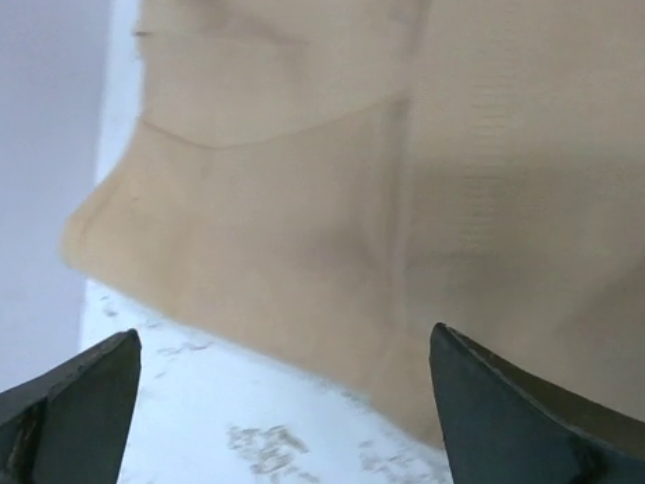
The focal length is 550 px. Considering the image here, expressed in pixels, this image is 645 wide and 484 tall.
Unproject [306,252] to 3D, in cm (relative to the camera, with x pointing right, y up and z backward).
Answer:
(-0.7, -0.5, -23.6)

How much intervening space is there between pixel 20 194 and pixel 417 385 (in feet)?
1.120

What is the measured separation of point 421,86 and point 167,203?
0.175m

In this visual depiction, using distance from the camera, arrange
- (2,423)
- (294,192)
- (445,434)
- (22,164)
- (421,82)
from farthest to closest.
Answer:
(22,164), (294,192), (421,82), (445,434), (2,423)

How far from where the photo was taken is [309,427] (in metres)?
0.241

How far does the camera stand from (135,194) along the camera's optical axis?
32.2cm

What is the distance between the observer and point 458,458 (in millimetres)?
125

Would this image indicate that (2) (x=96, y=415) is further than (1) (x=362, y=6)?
No

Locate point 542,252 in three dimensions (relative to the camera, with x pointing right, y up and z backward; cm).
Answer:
(6.6, -0.3, -16.8)

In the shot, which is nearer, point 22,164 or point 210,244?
point 210,244

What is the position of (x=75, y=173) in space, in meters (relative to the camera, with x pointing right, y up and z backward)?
(-0.195, 0.054, -0.421)

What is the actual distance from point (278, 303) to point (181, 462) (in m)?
0.143

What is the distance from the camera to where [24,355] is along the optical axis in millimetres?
411

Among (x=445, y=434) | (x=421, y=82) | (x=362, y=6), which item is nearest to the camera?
(x=445, y=434)

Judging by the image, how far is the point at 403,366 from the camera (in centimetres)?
19.2

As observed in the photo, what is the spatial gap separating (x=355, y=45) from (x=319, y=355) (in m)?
0.126

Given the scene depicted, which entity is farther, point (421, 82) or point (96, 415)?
point (421, 82)

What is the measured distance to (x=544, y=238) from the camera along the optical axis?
0.550 feet

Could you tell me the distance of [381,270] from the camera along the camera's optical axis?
20.8 centimetres

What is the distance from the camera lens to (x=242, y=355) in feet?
0.919

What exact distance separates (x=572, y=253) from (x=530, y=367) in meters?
0.038

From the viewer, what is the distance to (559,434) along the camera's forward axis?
0.080m

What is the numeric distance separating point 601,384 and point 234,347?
0.181 meters
